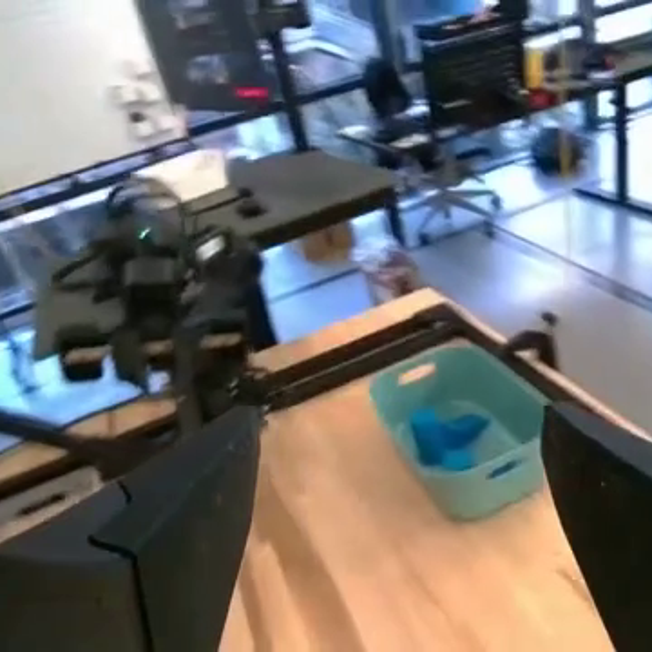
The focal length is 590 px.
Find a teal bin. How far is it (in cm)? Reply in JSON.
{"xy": [455, 381], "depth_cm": 73.5}
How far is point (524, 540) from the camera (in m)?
0.554
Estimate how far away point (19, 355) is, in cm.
340.1
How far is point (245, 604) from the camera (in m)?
0.561
